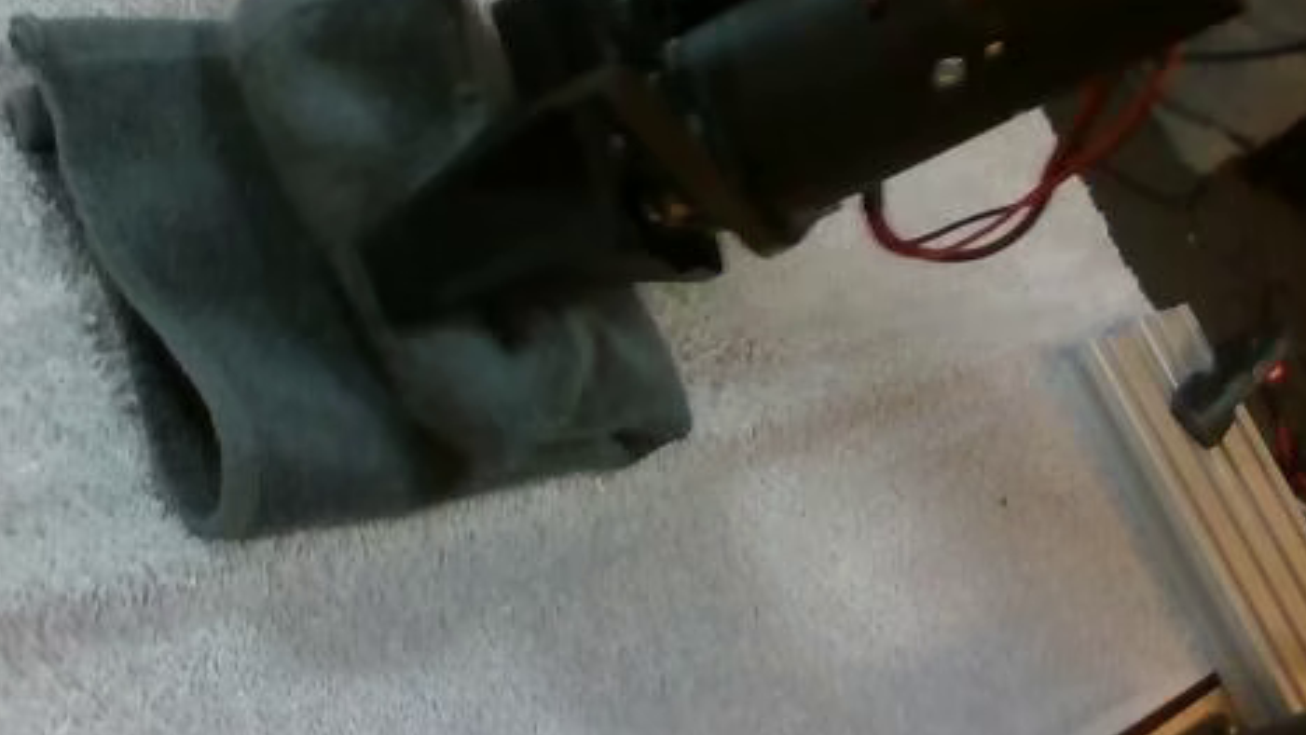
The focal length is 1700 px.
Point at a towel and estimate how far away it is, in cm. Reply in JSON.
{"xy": [233, 152], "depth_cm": 41.6}
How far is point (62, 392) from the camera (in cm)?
38.0
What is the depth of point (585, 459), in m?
0.462
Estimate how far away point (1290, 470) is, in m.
0.669
